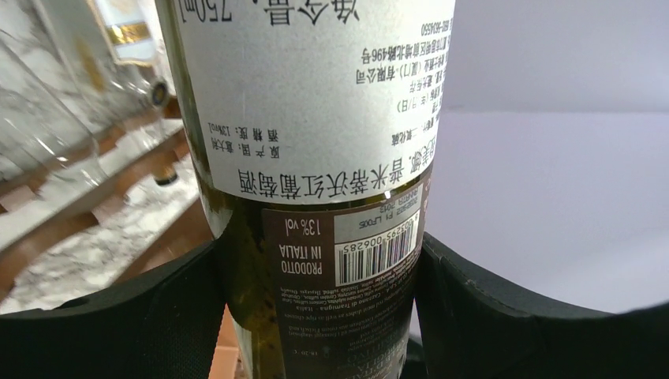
Relative to the spot at pixel (80, 303), the spot at pixel (611, 121) is further back by 670 millimeters.
The spot at pixel (341, 270) is more remote from the camera than the spot at pixel (356, 82) by 21 millimeters.
A string stretched from the spot at pixel (356, 82) to the spot at pixel (309, 227) would measure 35 millimeters.
The distance from the camera to the spot at pixel (415, 229) comes out to 99 millimeters.
The estimated depth of the spot at pixel (309, 227) from the camera is 83 millimeters.
The depth of the spot at pixel (462, 264) is 101 millimeters.
